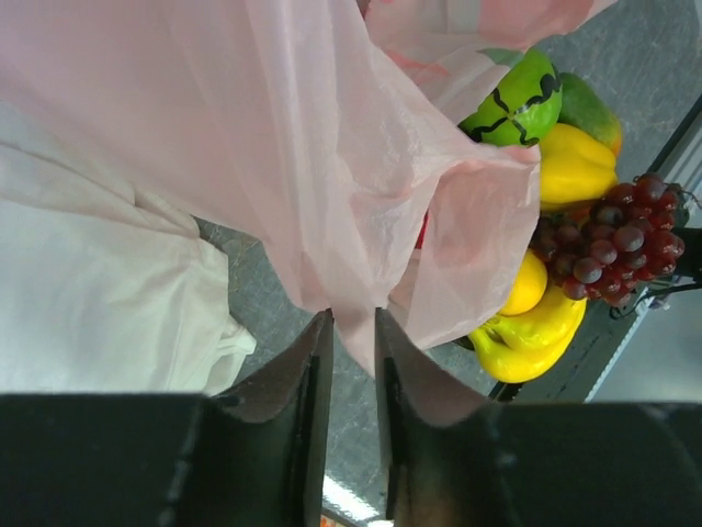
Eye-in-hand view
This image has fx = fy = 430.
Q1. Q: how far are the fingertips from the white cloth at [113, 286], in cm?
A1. 15.9 centimetres, roughly.

